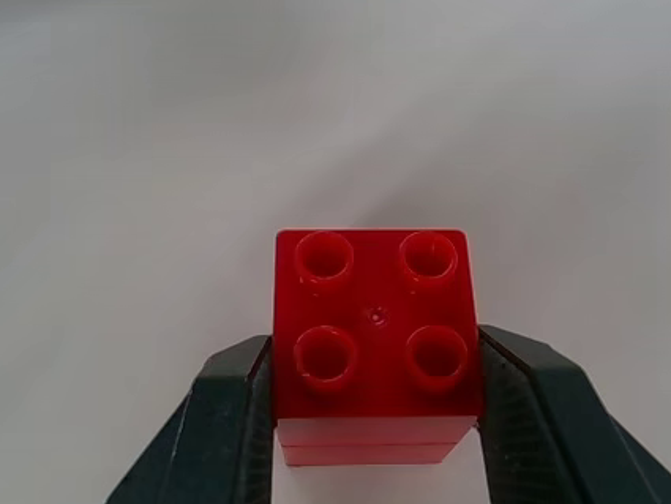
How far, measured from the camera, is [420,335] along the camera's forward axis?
87 mm

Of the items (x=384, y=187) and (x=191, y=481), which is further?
(x=384, y=187)

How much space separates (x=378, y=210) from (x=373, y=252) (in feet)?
0.202

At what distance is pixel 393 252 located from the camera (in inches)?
3.73

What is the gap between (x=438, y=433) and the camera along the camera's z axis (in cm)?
9.3

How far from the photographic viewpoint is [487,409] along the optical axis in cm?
8.6

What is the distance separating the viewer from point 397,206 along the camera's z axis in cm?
15.6

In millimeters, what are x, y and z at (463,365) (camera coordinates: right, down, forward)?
(18, 16, 86)

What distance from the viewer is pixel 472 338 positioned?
89 millimetres

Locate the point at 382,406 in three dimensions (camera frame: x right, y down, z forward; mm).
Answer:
(7, 21, 84)

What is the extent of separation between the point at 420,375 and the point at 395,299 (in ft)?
0.041

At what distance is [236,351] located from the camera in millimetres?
85

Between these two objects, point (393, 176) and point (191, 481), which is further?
point (393, 176)

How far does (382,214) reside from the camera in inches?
6.07

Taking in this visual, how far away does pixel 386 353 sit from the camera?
0.088 m

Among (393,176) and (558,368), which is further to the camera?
(393,176)

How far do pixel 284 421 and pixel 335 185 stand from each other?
0.275 ft

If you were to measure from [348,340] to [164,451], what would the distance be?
0.099ft

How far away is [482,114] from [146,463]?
0.137 m

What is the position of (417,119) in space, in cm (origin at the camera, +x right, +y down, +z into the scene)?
(2.2, -3.5, 17.0)

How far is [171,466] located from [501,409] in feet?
0.137
